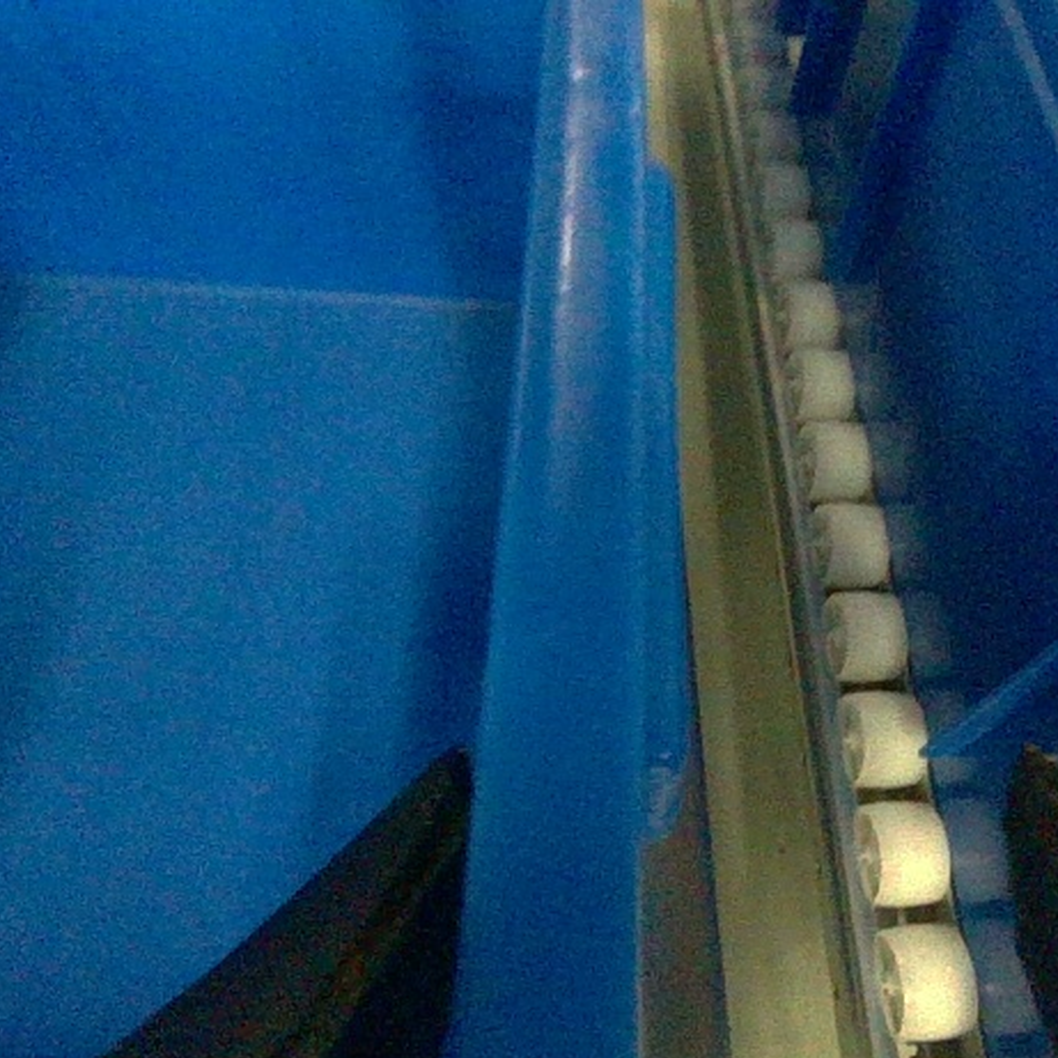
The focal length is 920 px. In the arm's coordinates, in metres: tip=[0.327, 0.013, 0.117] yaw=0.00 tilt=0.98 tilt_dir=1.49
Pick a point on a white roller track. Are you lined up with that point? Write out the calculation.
White roller track: at (870, 620)
Where the gripper would land if it went straight down: (625, 911)
Offset right in the image ~ 0.083 m
Offset up in the image ~ 0.100 m
Image right, in the arm's axes = (cos(yaw), sin(yaw)) = (cos(0.00), sin(0.00)) = (1.000, 0.000)
Image up, in the arm's axes = (-sin(yaw), cos(yaw)) = (0.000, 1.000)
Move = offset right * image right + offset up * image up = 0.083 * (1.000, 0.000) + 0.100 * (0.000, 1.000) = (0.083, 0.100) m
Target = tip + move = (0.327, 0.013) + (0.083, 0.100) = (0.410, 0.113) m
Distance to move = sqrt(0.083**2 + 0.100**2) = 0.130 m
Lined up (within 0.02 m)? 0.130 >= 0.02, so no
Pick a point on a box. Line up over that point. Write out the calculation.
Box: at (214, 574)
Where the gripper would land if it went straight down: (625, 911)
Offset right in the image ~ -0.122 m
Offset up in the image ~ 0.087 m
Image right, in the arm's axes = (cos(yaw), sin(yaw)) = (cos(0.00), sin(0.00)) = (1.000, 0.000)
Image up, in the arm's axes = (-sin(yaw), cos(yaw)) = (0.000, 1.000)
Move = offset right * image right + offset up * image up = -0.122 * (1.000, 0.000) + 0.087 * (0.000, 1.000) = (-0.122, 0.087) m
Target = tip + move = (0.327, 0.013) + (-0.122, 0.087) = (0.205, 0.100) m
Distance to move = sqrt((-0.122)**2 + 0.087**2) = 0.150 m
Lined up before moving (within 0.02 m)? 0.150 >= 0.02, so no
